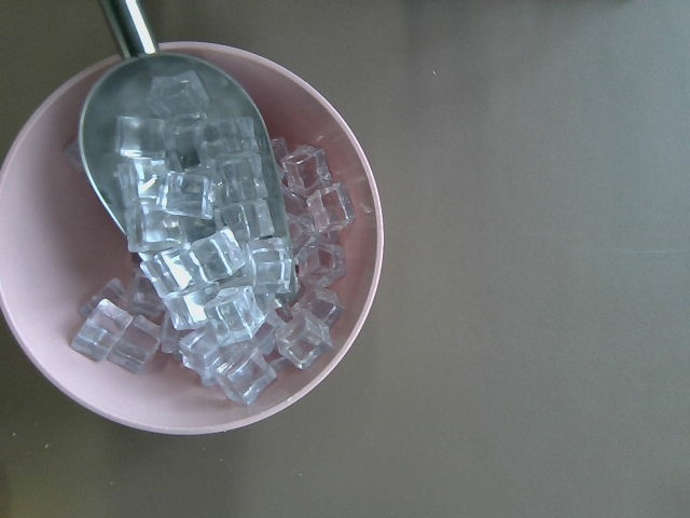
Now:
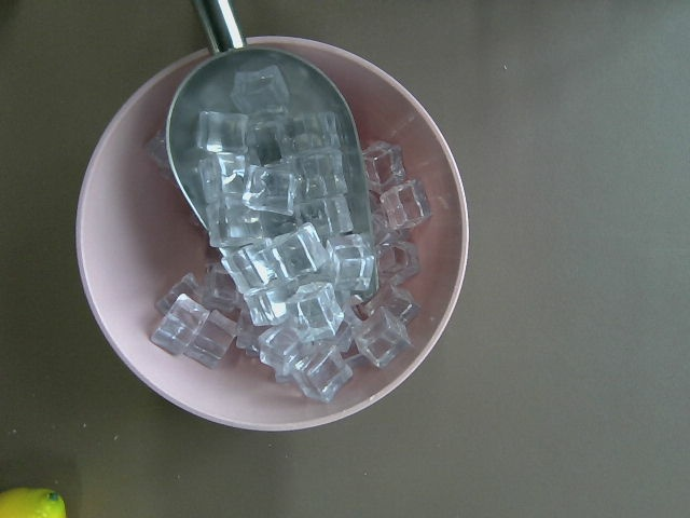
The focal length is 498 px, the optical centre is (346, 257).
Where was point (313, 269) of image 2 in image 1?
[229, 272]
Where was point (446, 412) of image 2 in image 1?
[380, 411]
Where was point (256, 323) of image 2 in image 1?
[176, 327]
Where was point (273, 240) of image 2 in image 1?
[192, 244]
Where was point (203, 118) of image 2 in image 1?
[120, 122]
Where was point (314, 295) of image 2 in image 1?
[231, 298]
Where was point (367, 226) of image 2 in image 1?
[284, 229]
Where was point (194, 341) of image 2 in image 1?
[116, 347]
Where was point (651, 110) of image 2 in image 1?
[573, 115]
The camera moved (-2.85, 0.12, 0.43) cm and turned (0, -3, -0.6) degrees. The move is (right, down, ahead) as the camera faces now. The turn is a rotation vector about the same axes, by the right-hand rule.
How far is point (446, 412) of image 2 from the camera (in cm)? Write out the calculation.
Same point in image 1: (380, 411)
Lens distortion: small
Without the rotation = (380, 411) rotated by (0, 3, 0.6) degrees = (405, 412)
Shift in x = 405 - 446 = -41 px
Pixels from centre = 405 - 346 = 59 px
Depth = (focal length * move right - pixels from centre * move ahead) / shift = (498 * (-2.85) - 59 * 0.43) / (-41) = (-1419.3 - 25.37) / (-41) = -1444.67 / (-41) = 35.2 cm
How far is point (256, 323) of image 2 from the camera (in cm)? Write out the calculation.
Same point in image 1: (176, 327)
Lens distortion: small
Without the rotation = (176, 327) rotated by (0, 3, 0.6) degrees = (204, 324)
Shift in x = 204 - 256 = -52 px
Pixels from centre = 204 - 346 = -142 px
Depth = (focal length * move right - pixels from centre * move ahead) / shift = (498 * (-2.85) - (-142) * 0.43) / (-52) = (-1419.3 - (-61.06)) / (-52) = -1358.24 / (-52) = 26.1 cm
